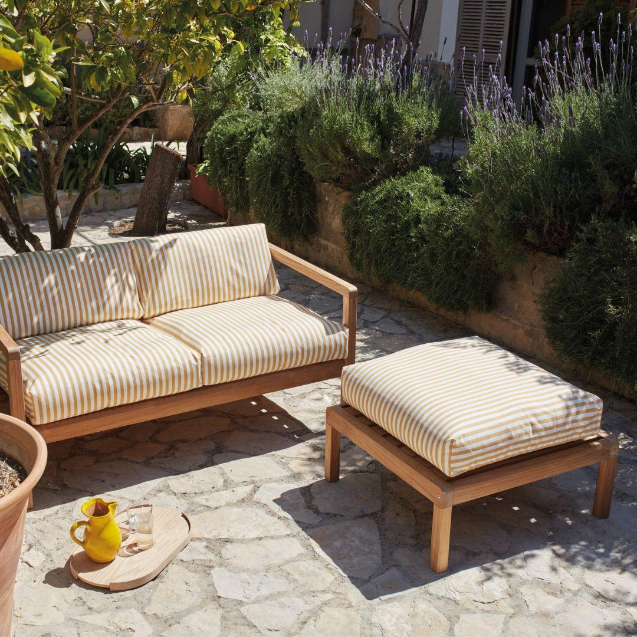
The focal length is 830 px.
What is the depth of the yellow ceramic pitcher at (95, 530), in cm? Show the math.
Edge pixels: (95, 497), (95, 563)
Physical span ≈ 27.0 cm
Apparent span = 563 - 497 = 66 px
Depth = focal length * physical span / apparent span = 830 * 27.0 / 66 = 339.5 cm
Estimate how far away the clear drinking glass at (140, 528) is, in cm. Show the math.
Edge pixels: (139, 503), (143, 550)
Physical span ≈ 19.9 cm
Apparent span = sqrt((143 - 139)^2 + (550 - 503)^2) = 47 px
Depth = focal length * physical span / apparent span = 830 * 19.9 / 47 = 351.4 cm
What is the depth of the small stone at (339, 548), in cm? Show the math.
Edge pixels: (311, 543), (381, 544)
Physical span ≈ 30.8 cm
Apparent span = sqrt((381 - 311)^2 + (544 - 543)^2) = 70 px
Depth = focal length * physical span / apparent span = 830 * 30.8 / 70 = 365.2 cm
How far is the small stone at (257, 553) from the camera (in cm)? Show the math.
Edge pixels: (222, 557), (303, 548)
Physical span ≈ 35.7 cm
Apparent span = sqrt((303 - 222)^2 + (557 - 548)^2) = 81 px
Depth = focal length * physical span / apparent span = 830 * 35.7 / 81 = 365.8 cm
